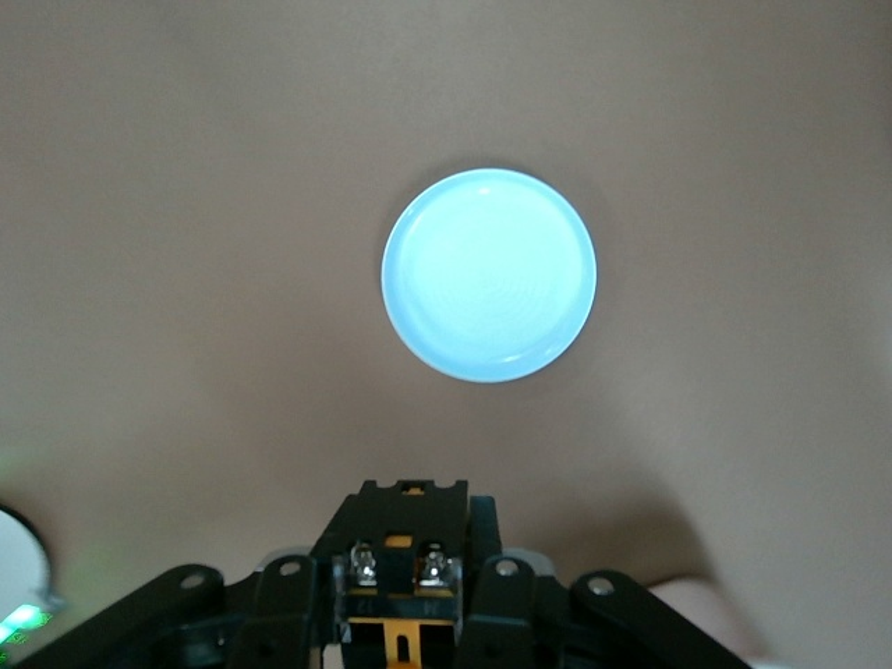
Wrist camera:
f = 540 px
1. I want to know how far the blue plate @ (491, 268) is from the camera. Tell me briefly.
The depth of the blue plate @ (491, 268) is 481 mm.
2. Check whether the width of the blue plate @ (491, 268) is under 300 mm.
yep
